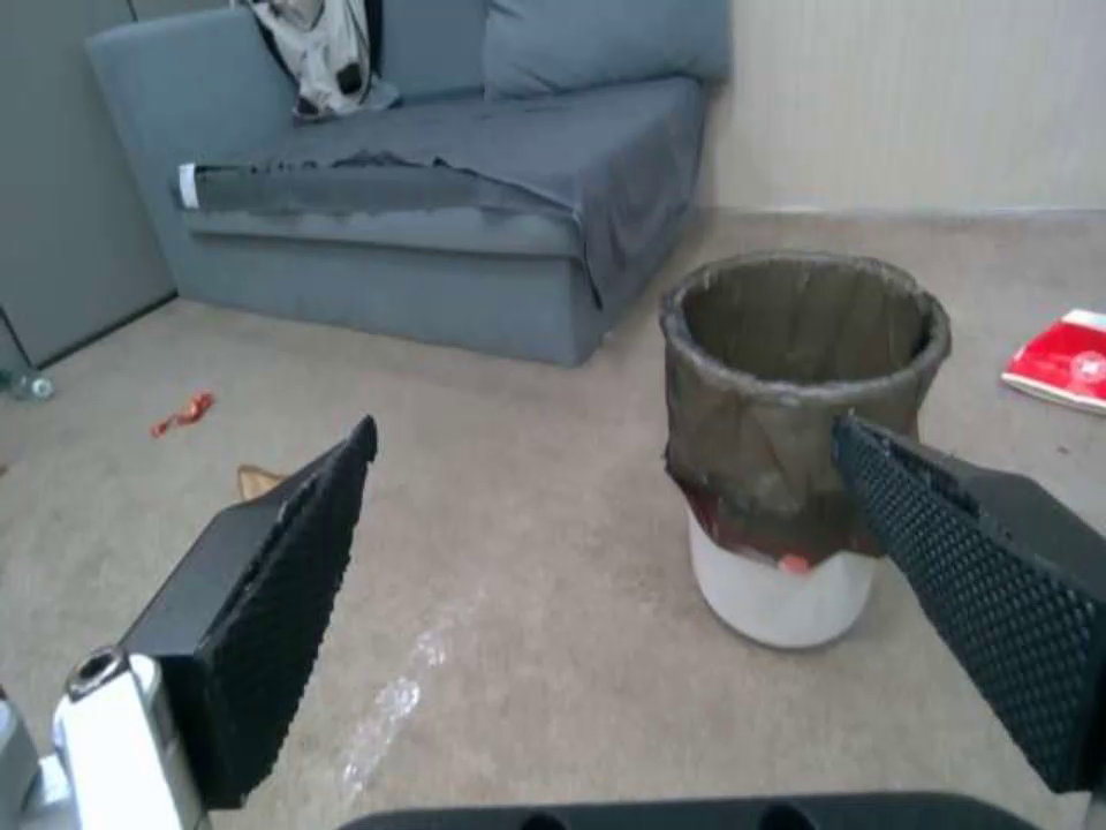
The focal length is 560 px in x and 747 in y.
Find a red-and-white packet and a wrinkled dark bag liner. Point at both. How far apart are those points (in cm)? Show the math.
Red-and-white packet: at (1061, 364), depth: about 80.1 cm
Wrinkled dark bag liner: at (785, 341), depth: about 63.5 cm
Gap across the image: about 47.4 cm
Depth gap = 80.1 - 63.5 = 16.6 cm
Straight-line distance = sqrt(gap across the image^2 + depth gap^2) = sqrt(47.4^2 + 16.6^2) = 50.2 cm
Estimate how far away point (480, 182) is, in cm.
103.6
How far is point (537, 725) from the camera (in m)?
0.56
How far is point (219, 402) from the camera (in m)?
1.20
